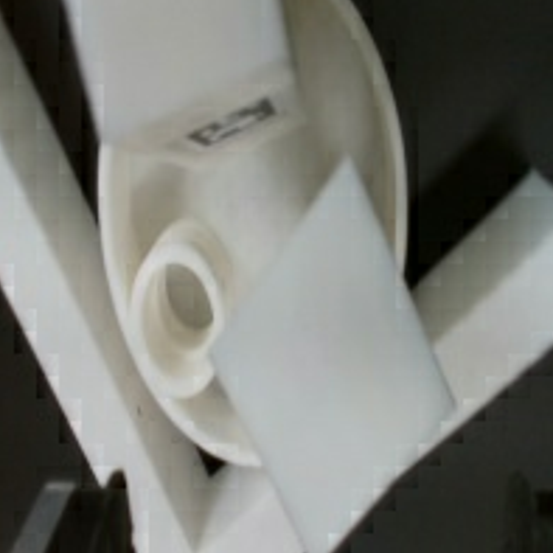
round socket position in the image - (181, 298)
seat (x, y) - (321, 99)
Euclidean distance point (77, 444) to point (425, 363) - 16.9 cm.
